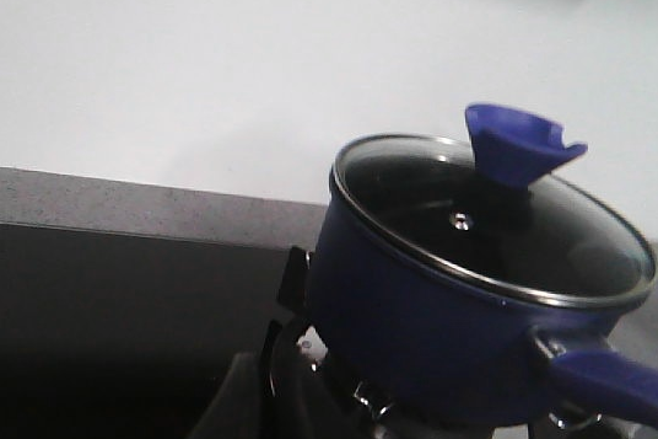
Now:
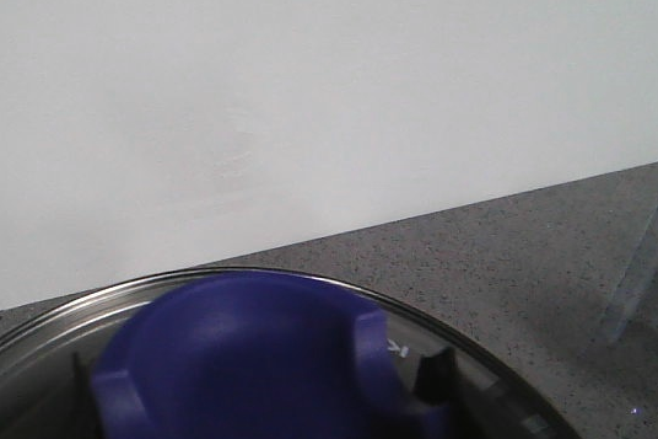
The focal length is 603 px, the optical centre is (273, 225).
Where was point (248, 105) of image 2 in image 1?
[448, 109]
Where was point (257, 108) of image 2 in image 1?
[452, 113]
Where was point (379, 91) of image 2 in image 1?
hidden
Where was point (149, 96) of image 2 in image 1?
[392, 87]
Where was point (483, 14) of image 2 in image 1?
[621, 90]
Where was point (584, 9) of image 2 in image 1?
out of view
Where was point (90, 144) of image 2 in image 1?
[349, 107]
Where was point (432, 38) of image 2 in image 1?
[581, 98]
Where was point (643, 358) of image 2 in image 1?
out of view
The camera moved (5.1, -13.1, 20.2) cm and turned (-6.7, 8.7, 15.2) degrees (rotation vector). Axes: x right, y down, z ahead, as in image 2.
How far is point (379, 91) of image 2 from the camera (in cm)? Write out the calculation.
Same point in image 1: hidden, so can't triangulate
Depth by eye ≈ 41.2 cm
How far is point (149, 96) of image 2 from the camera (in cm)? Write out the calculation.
Same point in image 1: (392, 87)
Lens distortion: small
With the camera's turn undone = (392, 87) rotated by (6.7, -8.7, -15.2) degrees = (252, -2)
Disparity in x = 252 − 149 = 103 px
Pixels from centre = 252 − 273 = -21 px
Depth = (focal length × move right − pixels from centre × move ahead) / disparity = (603 × 5.1 − (-21) × 20.2) / 103 = (3075.3 − (-424.2)) / 103 = 3499.5 / 103 = 34.0 cm
